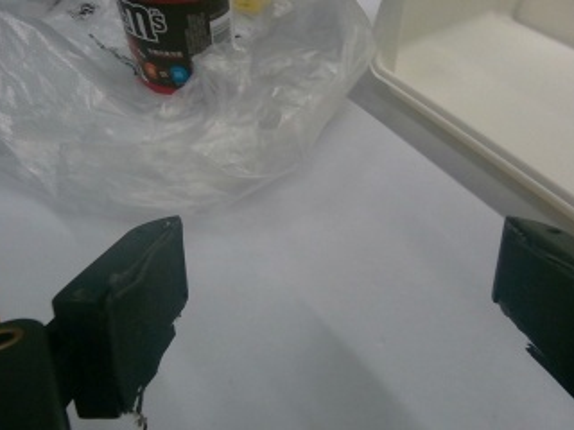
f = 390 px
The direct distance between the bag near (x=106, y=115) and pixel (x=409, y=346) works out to 17 cm.
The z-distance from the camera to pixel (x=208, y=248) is 18 cm.
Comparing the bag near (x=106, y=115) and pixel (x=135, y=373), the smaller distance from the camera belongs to pixel (x=135, y=373).
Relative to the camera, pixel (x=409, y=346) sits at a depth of 15 cm.
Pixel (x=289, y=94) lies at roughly 17 cm from the camera.
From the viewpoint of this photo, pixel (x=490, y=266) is 18 cm away.
